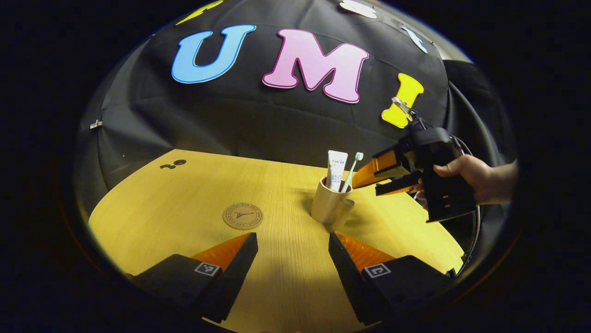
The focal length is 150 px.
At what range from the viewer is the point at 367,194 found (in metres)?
0.467

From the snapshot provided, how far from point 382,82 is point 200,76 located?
27.55 inches

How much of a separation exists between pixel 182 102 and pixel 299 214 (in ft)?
1.987

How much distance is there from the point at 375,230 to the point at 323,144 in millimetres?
416

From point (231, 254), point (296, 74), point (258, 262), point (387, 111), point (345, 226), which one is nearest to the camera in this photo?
point (231, 254)

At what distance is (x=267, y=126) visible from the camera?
1.685 feet

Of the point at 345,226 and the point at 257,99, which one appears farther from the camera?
the point at 257,99

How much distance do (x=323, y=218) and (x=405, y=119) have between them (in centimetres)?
63.5

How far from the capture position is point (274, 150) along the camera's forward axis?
57.8cm

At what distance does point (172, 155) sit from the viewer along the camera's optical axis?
46.3cm

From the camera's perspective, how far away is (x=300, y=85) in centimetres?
43.3

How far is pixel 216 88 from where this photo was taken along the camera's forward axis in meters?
0.388

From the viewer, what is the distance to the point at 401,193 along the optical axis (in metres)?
0.525

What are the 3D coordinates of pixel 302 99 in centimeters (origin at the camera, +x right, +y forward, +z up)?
(2.7, 46.5, 28.0)

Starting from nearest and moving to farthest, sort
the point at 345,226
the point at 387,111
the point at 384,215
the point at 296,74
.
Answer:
the point at 345,226
the point at 384,215
the point at 296,74
the point at 387,111

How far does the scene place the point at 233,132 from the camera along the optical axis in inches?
20.06

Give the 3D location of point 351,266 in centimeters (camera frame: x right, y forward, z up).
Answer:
(4.1, 8.0, -7.9)

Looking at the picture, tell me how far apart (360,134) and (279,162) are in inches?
14.52

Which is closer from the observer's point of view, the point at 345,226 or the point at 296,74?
the point at 345,226

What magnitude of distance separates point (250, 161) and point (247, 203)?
268mm

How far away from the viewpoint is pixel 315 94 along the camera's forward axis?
18.01 inches

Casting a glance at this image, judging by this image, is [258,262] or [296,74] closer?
[258,262]

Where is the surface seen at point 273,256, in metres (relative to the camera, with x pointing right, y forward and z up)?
(-0.037, 0.213, -0.169)
